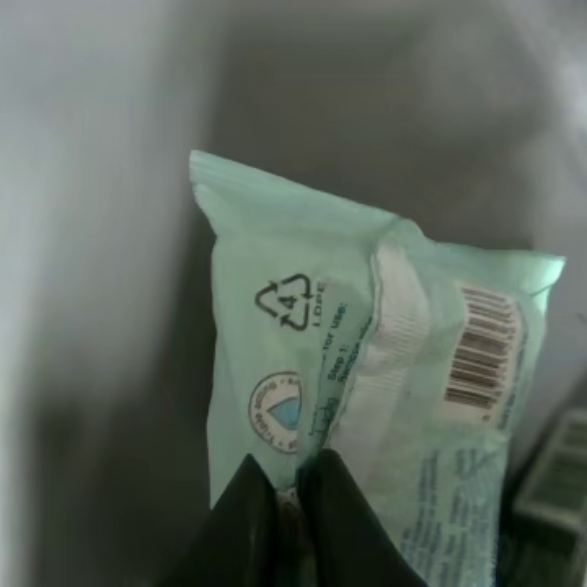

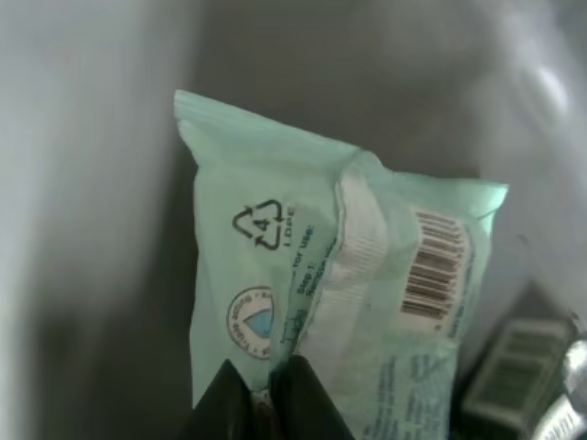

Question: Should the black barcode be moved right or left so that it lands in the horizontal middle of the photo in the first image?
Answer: Left

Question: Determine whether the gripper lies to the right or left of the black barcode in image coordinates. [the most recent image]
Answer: Left

